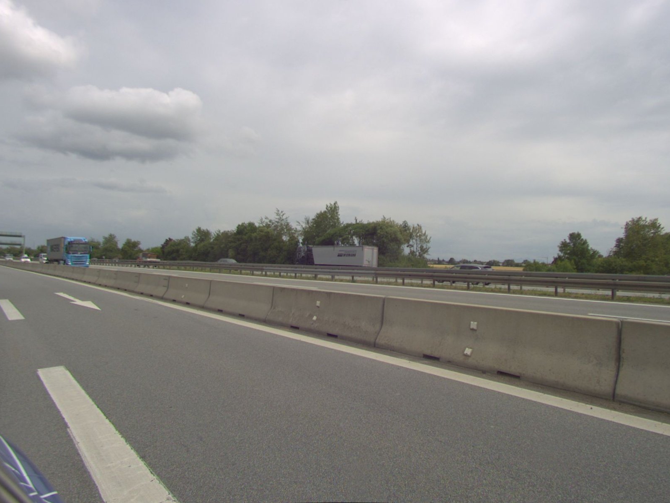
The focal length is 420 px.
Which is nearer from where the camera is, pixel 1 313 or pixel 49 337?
pixel 49 337

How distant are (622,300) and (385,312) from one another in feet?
41.5

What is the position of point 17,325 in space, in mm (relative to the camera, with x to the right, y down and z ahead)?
(-6941, 1562, 9335)

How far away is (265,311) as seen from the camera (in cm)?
975

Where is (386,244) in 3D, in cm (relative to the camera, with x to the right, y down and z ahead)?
(757, -104, 6112)

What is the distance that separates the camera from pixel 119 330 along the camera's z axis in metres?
8.71

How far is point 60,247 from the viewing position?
5671 centimetres

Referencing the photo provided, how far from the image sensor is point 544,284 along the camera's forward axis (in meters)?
16.7

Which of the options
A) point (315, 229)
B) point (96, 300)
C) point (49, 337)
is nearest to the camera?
point (49, 337)

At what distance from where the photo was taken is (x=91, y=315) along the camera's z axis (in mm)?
10887

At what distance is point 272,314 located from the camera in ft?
31.1

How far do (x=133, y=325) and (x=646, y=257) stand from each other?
66434 mm

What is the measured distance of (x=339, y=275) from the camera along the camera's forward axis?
85.9ft

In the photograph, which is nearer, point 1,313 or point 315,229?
point 1,313

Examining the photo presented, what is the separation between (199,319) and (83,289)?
13.7m

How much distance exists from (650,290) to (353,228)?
52.3 meters

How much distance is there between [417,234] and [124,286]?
5220 centimetres

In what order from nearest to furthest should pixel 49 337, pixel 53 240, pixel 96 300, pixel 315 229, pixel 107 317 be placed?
1. pixel 49 337
2. pixel 107 317
3. pixel 96 300
4. pixel 53 240
5. pixel 315 229

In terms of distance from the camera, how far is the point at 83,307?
12546 millimetres

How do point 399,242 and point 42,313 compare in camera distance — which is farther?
point 399,242

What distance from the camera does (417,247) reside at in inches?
2632

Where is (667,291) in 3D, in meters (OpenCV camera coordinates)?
(11.12, 1.28, 13.69)

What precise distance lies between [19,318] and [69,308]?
2298 millimetres
